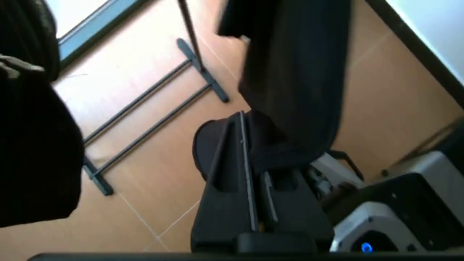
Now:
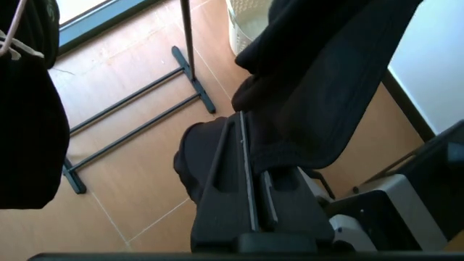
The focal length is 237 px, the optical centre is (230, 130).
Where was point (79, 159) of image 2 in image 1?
[103, 162]
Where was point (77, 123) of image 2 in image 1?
[96, 128]
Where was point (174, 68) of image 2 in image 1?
[181, 61]
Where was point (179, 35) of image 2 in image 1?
[181, 25]
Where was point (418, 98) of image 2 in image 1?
[451, 58]
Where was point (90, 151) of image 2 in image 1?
[111, 153]
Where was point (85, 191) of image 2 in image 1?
[112, 193]
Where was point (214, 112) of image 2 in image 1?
[227, 101]
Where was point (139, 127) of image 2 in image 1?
[155, 125]
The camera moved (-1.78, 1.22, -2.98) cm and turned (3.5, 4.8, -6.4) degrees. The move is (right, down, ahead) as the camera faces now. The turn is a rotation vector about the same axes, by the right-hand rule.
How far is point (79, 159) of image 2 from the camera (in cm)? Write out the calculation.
Same point in image 1: (103, 162)
Lens distortion: small
Corrected for the turn = (103, 162) rotated by (-3.5, -4.8, 6.4) degrees = (71, 162)
Disparity in x = 71 - 79 = -8 px, too small to triangulate
Depth: about 113.9 cm
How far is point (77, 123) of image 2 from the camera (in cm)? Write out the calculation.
Same point in image 1: (96, 128)
Lens distortion: small
Corrected for the turn = (96, 128) rotated by (-3.5, -4.8, 6.4) degrees = (69, 126)
Disparity in x = 69 - 77 = -8 px, too small to triangulate
Depth: about 114.3 cm
